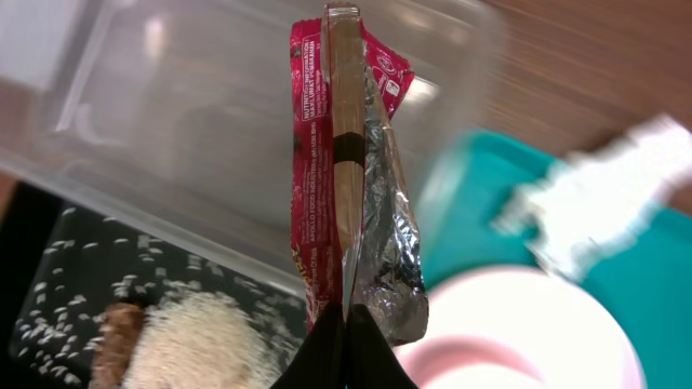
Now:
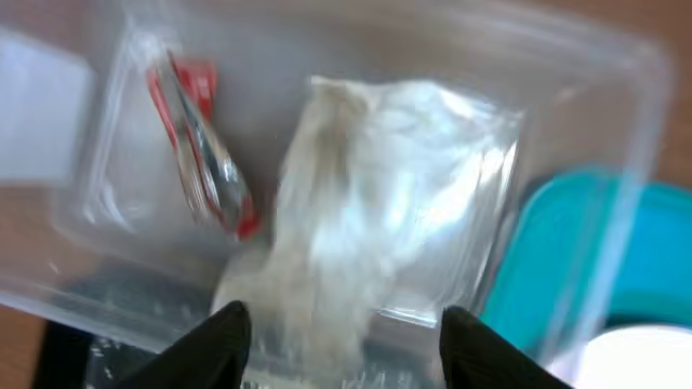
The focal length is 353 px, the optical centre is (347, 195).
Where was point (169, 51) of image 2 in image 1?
out of view
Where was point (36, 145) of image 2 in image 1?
[18, 44]
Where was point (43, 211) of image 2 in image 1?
[20, 118]
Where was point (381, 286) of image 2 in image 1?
hidden
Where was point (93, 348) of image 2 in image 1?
[46, 246]
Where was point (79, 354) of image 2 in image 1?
[32, 249]
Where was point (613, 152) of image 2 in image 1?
[523, 125]
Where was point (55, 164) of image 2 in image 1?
[34, 67]
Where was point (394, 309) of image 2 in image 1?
hidden
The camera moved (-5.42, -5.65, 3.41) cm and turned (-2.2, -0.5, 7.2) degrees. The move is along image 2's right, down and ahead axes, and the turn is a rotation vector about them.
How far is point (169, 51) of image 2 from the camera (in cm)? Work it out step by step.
In image 1: out of view, so can't triangulate
Depth by eye ≈ 26.3 cm
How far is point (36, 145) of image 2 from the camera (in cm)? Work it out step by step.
In image 1: (18, 44)
Lens distortion: small
Corrected for the turn = (18, 44) rotated by (2.2, 0.5, -7.2) degrees = (2, 72)
Disparity in y = 72 - 145 = -73 px
Pixels from centre = 72 - 195 = -123 px
Depth = (focal length · move down - pixels from centre · move ahead) / disparity = (353 · (-5.65) - (-123) · 3.41) / (-73) = (-1994.45 - (-419.43)) / (-73) = -1575.02 / (-73) = 21.6 cm
